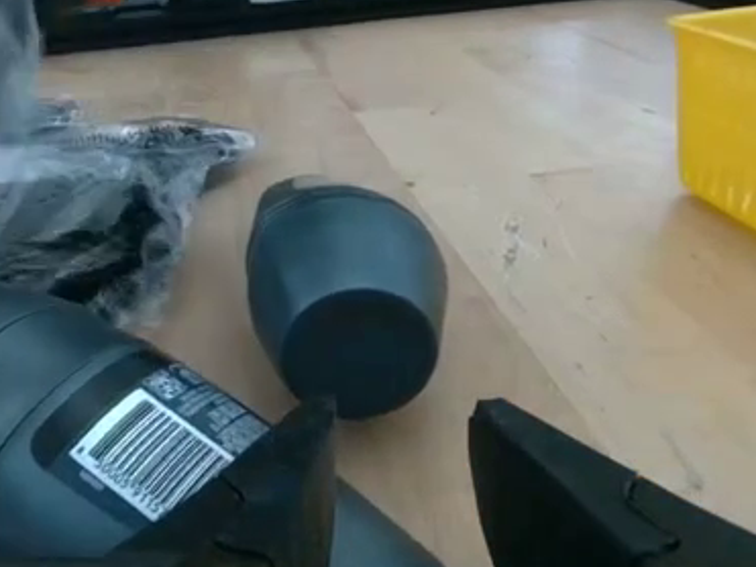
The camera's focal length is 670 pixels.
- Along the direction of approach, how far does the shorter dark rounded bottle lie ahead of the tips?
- 2.2 cm in the pointing direction.
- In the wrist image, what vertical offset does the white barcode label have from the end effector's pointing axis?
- About 0.2 cm down.
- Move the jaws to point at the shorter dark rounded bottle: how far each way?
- The move is 0.9 cm left and 1.4 cm up.
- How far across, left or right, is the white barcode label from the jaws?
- Maybe 3.8 cm left.
